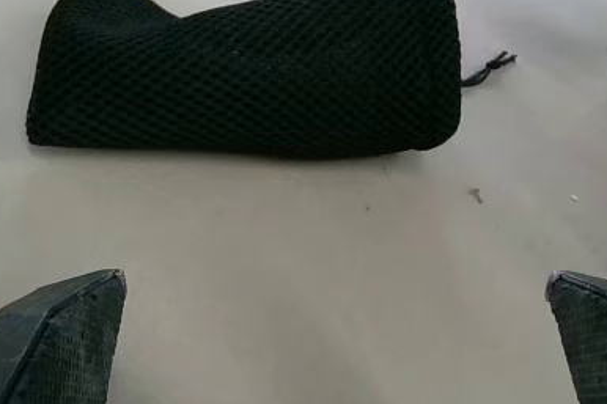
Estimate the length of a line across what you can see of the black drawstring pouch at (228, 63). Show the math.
Physical size ≈ 14.1 cm
Edges: (38, 64), (458, 62)
Apparent size = √((458 - 38)² + (64 - 62)²) = 420 px
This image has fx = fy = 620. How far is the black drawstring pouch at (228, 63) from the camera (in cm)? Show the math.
Depth = focal length × physical size / apparent size = 620 × 14.1 / 420 = 20.8 cm
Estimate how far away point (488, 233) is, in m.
0.217
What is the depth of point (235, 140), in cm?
20.5
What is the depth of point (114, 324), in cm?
9.9
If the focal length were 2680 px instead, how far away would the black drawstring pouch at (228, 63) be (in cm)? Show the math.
Depth = focal length × physical size / apparent size = 2680 × 14.1 / 420 = 90.0 cm
